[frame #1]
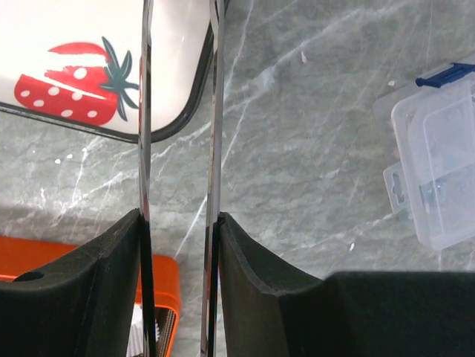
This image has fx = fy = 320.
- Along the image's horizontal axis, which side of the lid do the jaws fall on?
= left
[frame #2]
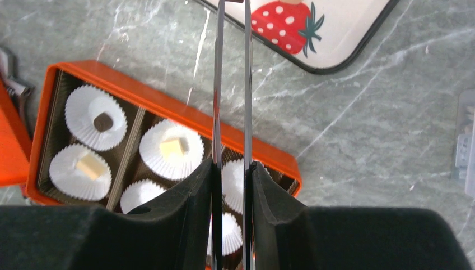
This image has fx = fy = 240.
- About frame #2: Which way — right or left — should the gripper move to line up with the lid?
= left
